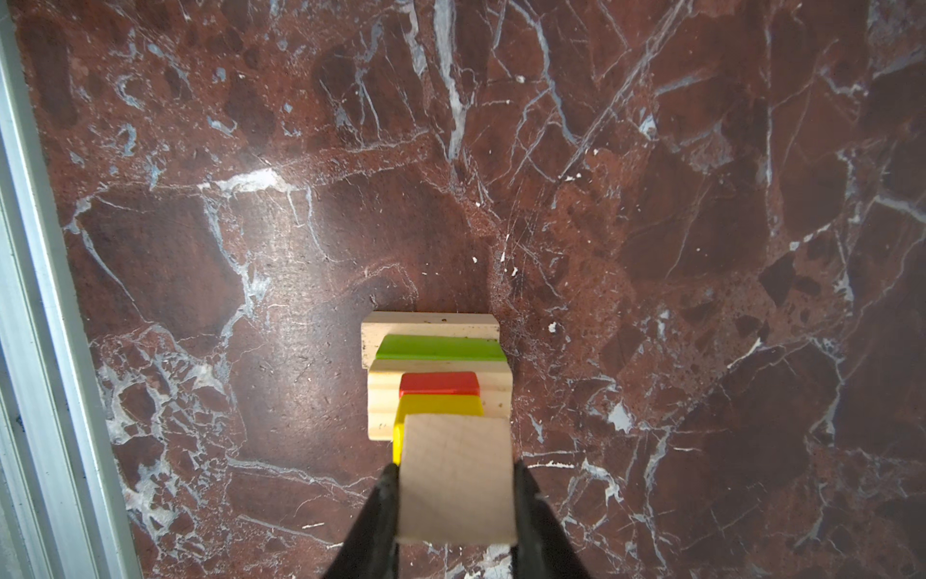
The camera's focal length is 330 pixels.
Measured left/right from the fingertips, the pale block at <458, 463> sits 0.3 cm right.
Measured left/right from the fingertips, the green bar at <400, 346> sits 2.3 cm left.
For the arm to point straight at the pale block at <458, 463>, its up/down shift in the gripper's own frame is 1.1 cm up.
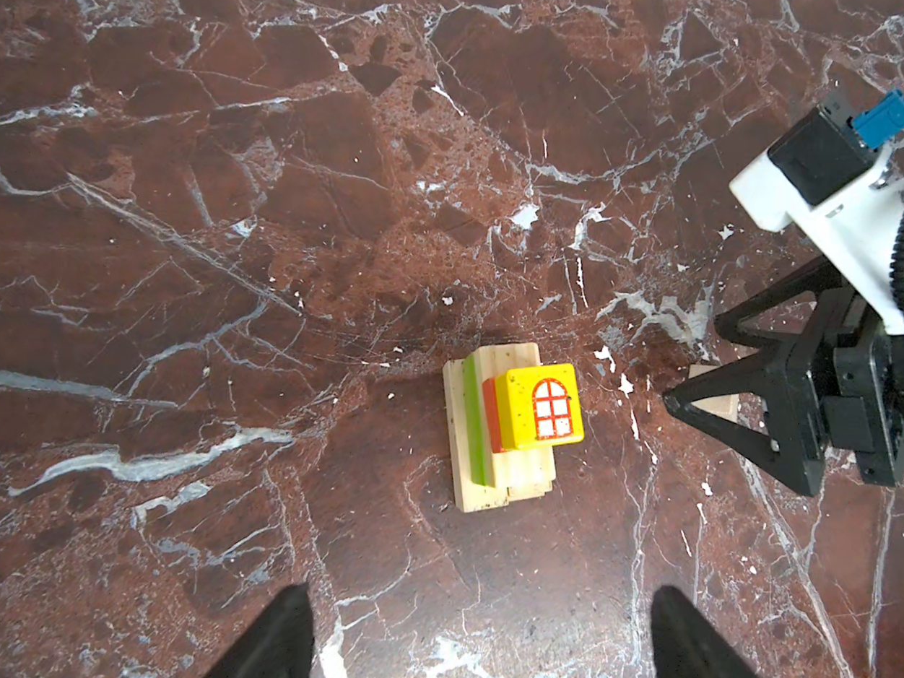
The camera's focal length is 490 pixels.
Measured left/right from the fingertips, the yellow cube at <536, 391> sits 2.1 cm right.
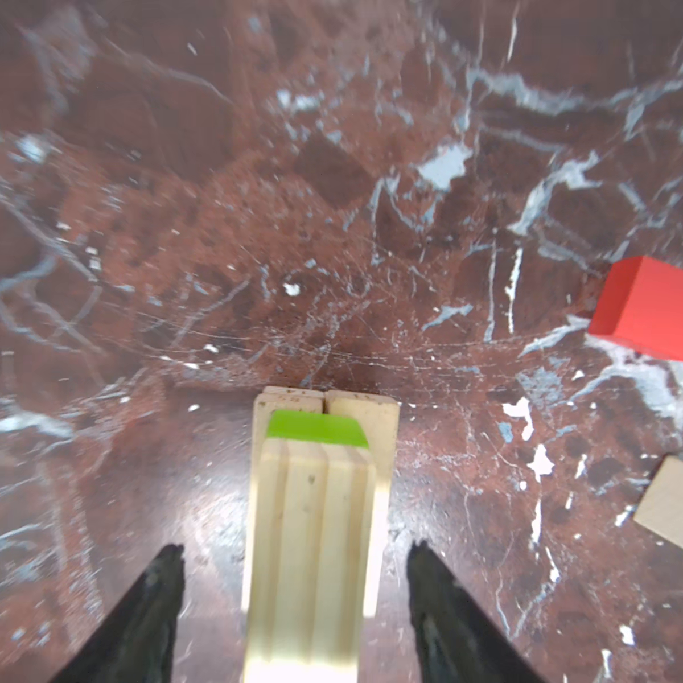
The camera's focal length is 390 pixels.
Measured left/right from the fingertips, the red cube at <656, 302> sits 13.9 cm right.
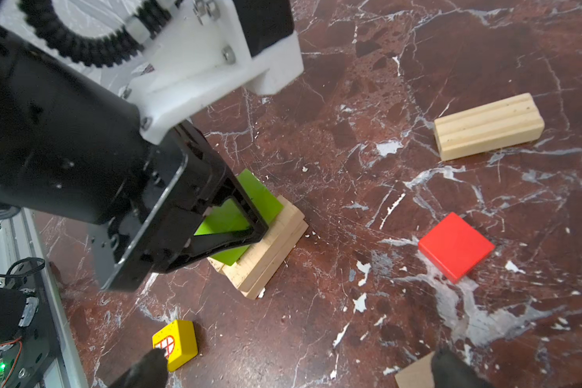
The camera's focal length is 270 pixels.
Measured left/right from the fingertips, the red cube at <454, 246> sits 10.0 cm right.
